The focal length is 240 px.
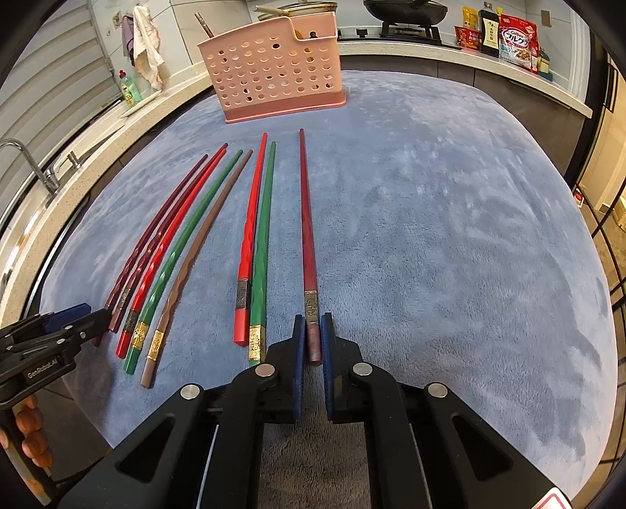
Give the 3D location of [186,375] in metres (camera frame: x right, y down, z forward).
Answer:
(-0.074, 0.065, 0.116)

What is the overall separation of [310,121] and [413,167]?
14.8 cm

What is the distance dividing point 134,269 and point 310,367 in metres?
0.173

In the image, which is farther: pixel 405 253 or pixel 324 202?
pixel 324 202

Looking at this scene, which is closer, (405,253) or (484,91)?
(405,253)

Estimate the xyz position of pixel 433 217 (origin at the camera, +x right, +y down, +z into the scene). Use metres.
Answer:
(0.081, -0.031, 0.150)

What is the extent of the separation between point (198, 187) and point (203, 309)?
133mm

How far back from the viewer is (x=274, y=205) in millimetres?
179

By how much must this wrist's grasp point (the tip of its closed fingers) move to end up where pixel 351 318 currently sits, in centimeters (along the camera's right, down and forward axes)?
(1.8, -0.8, -0.6)

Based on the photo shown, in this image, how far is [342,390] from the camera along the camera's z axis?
67 mm

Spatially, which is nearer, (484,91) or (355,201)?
(355,201)

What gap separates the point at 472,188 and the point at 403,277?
0.355 feet

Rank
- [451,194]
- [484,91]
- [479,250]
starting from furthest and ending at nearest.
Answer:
[484,91], [451,194], [479,250]

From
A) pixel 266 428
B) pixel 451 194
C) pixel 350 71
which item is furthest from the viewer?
pixel 350 71

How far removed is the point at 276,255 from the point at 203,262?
0.055 meters

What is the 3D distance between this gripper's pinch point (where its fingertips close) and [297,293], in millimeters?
23

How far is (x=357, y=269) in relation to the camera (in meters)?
0.139

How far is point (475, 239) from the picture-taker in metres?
0.134

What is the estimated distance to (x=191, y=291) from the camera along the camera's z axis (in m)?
0.148

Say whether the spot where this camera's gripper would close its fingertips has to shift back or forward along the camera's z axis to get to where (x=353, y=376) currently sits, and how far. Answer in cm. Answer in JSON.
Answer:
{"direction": "back", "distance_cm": 6.0}

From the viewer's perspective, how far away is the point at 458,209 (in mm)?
150

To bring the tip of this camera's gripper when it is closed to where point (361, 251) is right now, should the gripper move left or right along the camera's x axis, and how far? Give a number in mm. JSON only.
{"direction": "right", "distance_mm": 27}

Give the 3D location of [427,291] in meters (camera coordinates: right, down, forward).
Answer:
(0.062, 0.015, 0.123)

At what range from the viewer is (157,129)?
0.429 meters

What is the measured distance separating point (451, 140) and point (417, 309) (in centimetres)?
19.5

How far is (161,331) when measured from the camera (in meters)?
0.129

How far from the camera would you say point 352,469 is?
0.080m
